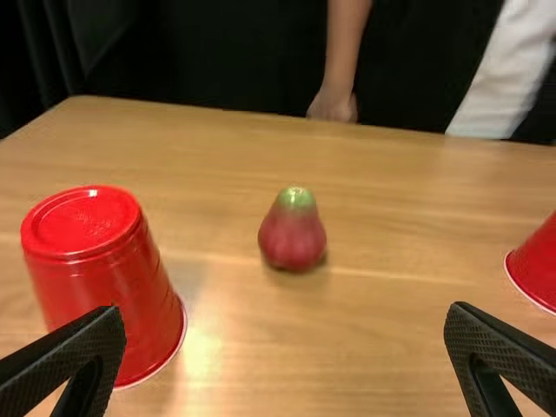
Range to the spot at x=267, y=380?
Close to 23.9 centimeters.
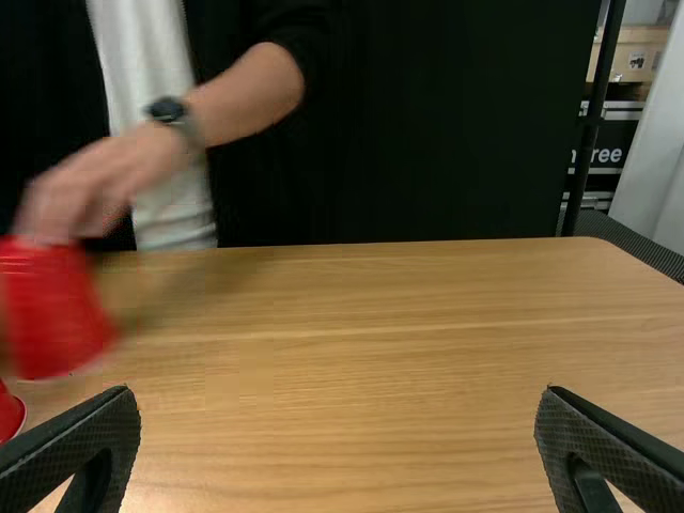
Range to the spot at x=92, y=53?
Close to 55.5 centimeters.
